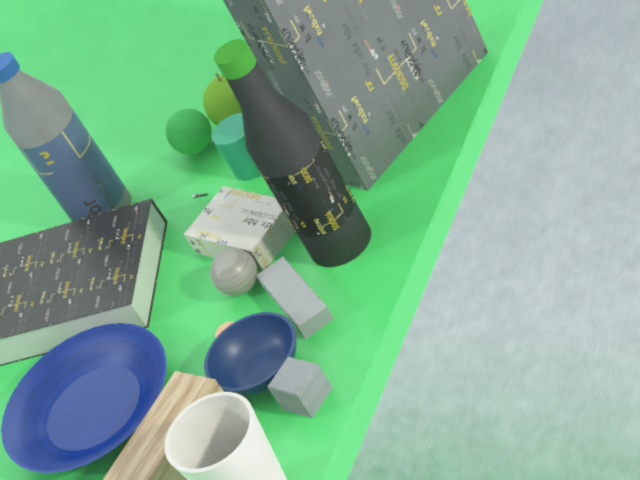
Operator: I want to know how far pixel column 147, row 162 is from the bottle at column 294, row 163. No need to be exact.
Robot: 0.4 m.
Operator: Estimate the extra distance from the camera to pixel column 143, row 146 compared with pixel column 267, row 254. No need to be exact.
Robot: 0.2 m.
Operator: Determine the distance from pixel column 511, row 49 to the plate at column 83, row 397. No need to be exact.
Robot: 0.5 m.
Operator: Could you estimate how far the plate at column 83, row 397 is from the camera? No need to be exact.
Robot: 1.4 m.
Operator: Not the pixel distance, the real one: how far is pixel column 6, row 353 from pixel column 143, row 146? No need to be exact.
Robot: 0.3 m.
